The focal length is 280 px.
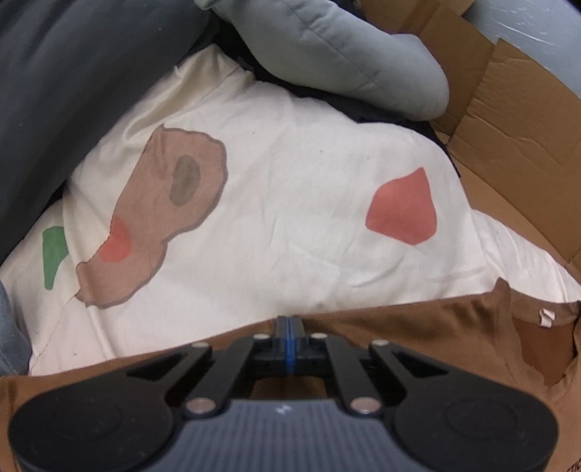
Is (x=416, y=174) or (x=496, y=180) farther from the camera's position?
(x=496, y=180)

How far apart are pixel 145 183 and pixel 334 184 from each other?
0.403 feet

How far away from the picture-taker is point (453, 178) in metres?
0.211

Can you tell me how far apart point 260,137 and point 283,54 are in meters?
0.073

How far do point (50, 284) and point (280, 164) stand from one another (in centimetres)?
18.0

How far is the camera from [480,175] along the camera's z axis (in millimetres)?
343

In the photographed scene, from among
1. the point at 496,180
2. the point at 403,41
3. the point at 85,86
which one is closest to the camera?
the point at 85,86

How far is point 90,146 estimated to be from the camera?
16.6 cm

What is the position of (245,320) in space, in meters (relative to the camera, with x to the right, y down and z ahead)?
(-0.024, 0.046, 0.148)

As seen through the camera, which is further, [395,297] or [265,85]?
[265,85]

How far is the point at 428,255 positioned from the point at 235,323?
0.132 metres

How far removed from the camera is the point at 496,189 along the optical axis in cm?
33.3

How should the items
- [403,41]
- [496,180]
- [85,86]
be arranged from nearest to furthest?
[85,86]
[403,41]
[496,180]

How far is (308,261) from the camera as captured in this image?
0.515 feet

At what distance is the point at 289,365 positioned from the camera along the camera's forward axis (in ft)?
0.299

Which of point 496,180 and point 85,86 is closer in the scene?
point 85,86

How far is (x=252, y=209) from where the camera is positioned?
0.164 metres

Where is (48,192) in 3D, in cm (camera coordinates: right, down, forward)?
(-18.9, -3.9, 15.8)

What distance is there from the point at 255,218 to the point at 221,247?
0.026 meters

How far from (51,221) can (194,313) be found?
150 millimetres

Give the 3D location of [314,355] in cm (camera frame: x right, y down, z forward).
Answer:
(0.9, 4.2, 9.2)

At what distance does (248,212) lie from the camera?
0.164 metres

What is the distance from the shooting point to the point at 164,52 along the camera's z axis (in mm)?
167
